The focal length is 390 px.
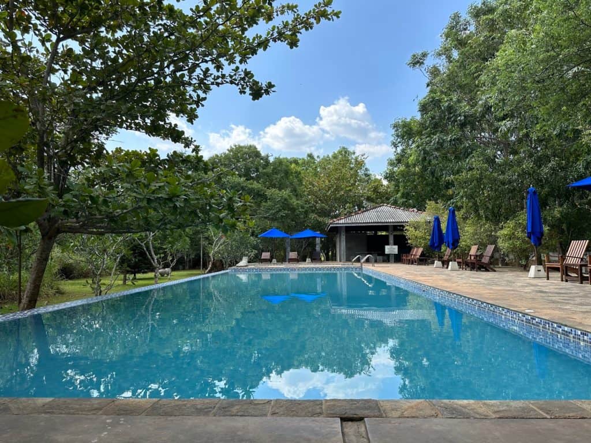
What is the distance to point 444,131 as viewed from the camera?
18469mm

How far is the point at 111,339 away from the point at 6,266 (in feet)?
18.0

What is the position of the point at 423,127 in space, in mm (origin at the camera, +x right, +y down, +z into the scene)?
(6570, -4820, 19812)

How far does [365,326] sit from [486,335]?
1.83m

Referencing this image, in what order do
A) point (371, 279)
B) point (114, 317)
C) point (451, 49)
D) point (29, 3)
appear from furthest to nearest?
point (451, 49) → point (371, 279) → point (114, 317) → point (29, 3)

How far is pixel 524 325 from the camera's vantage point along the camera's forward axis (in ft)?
17.5

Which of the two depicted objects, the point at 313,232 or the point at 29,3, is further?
the point at 313,232

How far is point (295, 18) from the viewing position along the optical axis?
5.62 m

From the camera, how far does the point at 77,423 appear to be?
2201 mm

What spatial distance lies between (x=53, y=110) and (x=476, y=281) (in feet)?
32.7

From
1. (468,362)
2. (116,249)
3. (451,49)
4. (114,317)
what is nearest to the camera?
(468,362)

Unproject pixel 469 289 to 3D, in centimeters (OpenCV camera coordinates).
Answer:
(371, 146, 822)

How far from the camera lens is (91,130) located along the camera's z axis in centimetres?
589

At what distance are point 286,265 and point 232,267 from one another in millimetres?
3231

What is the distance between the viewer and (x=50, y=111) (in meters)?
6.05

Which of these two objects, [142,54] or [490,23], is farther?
[490,23]

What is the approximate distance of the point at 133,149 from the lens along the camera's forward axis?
24.4 feet

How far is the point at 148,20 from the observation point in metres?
5.45

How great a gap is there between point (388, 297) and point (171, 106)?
6.61m

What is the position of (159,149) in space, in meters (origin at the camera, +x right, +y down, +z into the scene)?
(-2.38, -1.26, 6.75)

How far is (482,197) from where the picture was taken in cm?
1513

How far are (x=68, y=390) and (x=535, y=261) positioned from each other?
11535mm

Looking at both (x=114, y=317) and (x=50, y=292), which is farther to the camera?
(x=50, y=292)
